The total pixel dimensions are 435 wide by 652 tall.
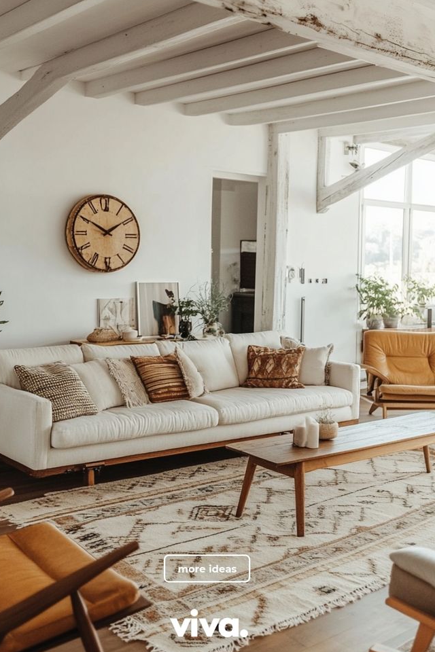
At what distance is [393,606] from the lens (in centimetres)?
267

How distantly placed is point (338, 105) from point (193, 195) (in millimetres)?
1554

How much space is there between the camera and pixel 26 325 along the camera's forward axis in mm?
5883

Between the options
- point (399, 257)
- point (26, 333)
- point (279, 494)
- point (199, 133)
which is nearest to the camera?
point (279, 494)

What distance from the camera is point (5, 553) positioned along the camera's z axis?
8.61 feet

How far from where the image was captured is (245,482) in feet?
13.7

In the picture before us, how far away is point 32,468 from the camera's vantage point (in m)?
4.44

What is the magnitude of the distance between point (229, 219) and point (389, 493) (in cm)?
544

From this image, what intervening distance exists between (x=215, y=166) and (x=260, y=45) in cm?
238

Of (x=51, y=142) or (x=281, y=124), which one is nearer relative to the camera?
(x=51, y=142)

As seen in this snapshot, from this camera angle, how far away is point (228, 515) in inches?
164

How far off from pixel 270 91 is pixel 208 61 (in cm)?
114

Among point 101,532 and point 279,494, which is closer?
point 101,532

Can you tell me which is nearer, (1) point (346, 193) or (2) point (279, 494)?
(2) point (279, 494)

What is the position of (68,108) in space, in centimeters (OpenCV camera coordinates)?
(-121, -178, 602)

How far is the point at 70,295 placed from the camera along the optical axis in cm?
613

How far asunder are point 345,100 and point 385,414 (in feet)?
8.69

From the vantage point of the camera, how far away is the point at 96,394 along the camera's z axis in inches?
198

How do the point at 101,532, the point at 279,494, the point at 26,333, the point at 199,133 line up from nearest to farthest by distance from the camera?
the point at 101,532, the point at 279,494, the point at 26,333, the point at 199,133

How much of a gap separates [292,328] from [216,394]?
2.41 m

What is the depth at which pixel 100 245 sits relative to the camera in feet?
20.5

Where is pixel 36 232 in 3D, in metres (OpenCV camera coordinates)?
(-1.45, -0.75, 5.89)

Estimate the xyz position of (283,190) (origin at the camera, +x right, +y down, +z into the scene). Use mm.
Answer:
(673, -1377, 7521)
